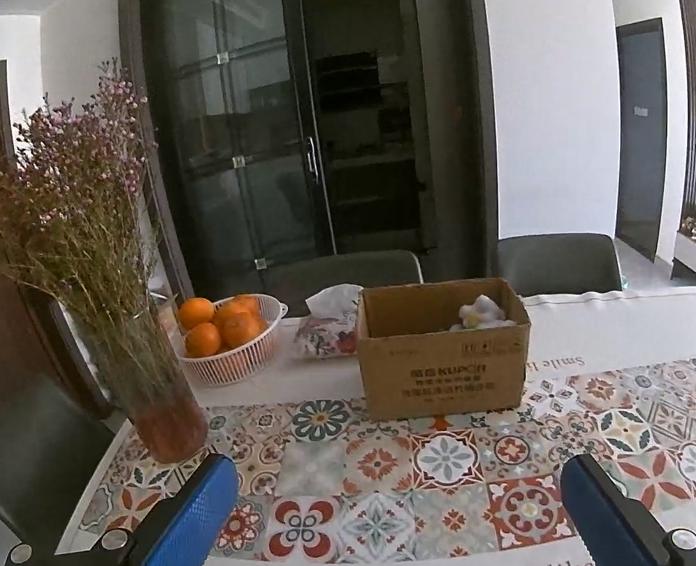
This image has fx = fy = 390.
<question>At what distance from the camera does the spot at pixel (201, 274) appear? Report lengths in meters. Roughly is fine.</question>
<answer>1.94 meters or so.</answer>
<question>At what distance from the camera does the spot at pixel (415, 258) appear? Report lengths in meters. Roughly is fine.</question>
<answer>0.87 meters or so.</answer>
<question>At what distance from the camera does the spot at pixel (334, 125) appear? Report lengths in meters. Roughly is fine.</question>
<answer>1.83 meters or so.</answer>
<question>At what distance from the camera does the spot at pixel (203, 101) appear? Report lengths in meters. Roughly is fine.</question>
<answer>1.59 meters or so.</answer>
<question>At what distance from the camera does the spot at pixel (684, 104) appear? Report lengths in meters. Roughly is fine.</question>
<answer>1.78 meters or so.</answer>
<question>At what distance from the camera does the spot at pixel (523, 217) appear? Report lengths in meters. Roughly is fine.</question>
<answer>1.56 meters or so.</answer>
